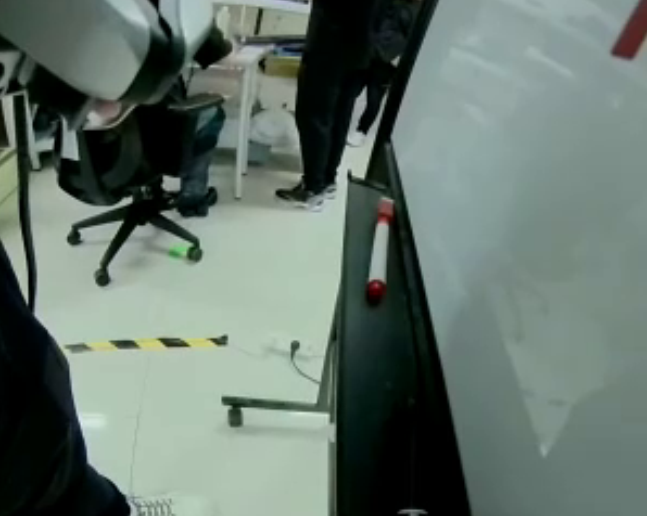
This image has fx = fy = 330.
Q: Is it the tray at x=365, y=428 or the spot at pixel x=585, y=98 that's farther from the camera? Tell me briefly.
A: I think the tray at x=365, y=428.
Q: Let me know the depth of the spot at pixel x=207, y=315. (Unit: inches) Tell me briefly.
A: Estimated at 44.7 in.
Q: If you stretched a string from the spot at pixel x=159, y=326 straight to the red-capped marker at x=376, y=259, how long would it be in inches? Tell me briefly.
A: 42.4 in
